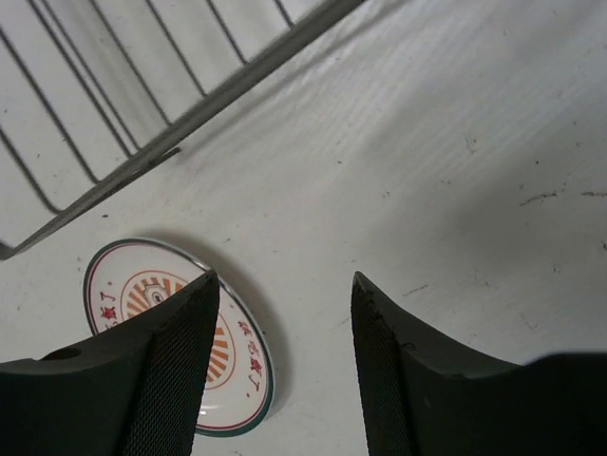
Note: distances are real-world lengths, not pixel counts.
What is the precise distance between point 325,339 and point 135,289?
0.16 meters

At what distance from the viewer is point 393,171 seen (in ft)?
0.70

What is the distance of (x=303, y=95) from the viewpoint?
21.8 cm

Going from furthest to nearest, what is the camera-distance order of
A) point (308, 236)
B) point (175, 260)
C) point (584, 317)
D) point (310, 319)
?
point (175, 260), point (310, 319), point (308, 236), point (584, 317)

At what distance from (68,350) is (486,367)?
7.7cm

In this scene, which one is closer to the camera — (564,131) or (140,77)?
(564,131)

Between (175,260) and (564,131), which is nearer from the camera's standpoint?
(564,131)

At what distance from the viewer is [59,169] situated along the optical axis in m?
0.32

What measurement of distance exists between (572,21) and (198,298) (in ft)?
0.57

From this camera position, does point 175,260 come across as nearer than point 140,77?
No

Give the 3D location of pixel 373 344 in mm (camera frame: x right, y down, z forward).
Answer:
(17, 29, 100)

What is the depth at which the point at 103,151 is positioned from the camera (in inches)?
11.50

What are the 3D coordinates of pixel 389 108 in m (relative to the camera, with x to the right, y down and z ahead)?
(0.042, -0.058, 0.203)

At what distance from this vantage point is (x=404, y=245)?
225 mm

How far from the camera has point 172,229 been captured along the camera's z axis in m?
0.29

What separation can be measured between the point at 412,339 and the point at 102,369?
5.9 centimetres

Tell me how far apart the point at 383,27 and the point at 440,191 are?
0.08 metres

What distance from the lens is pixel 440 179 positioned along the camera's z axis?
20.5 cm

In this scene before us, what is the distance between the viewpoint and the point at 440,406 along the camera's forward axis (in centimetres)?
5.3

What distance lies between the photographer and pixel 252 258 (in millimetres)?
273

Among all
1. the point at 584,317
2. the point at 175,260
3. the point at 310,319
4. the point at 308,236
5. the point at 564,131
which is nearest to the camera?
the point at 564,131

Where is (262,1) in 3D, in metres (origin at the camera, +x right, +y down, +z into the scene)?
(-0.021, -0.114, 0.209)

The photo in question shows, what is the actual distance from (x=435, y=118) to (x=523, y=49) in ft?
0.14
